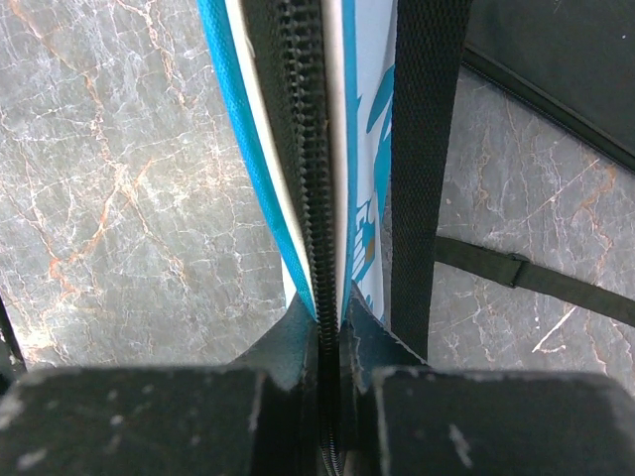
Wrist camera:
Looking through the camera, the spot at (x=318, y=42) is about 62 mm away.
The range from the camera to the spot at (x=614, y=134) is 249 mm.
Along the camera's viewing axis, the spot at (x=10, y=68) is 245 mm out.
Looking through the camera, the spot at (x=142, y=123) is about 255 mm away.
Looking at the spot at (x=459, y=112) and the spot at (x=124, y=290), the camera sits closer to the spot at (x=459, y=112).
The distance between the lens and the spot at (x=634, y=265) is 287 mm.
